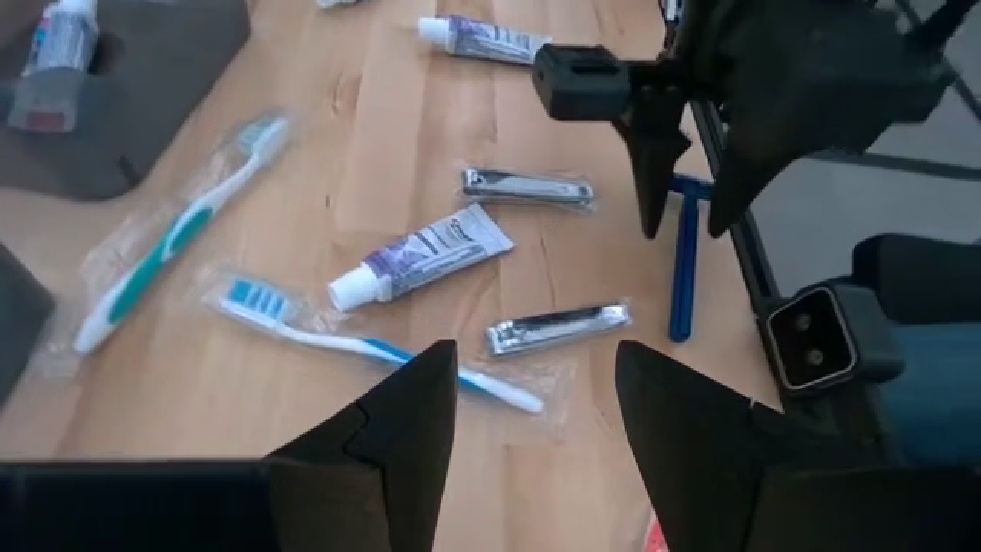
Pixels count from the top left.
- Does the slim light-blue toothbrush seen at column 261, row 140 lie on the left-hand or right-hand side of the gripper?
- Confirmed: left.
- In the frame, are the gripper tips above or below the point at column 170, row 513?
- In the frame, the gripper tips are above the point at column 170, row 513.
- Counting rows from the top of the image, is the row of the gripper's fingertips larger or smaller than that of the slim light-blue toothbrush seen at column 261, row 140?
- The row number is larger for the gripper's fingertips.
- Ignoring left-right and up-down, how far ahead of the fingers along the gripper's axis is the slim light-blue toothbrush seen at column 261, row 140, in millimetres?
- 195 mm ahead.
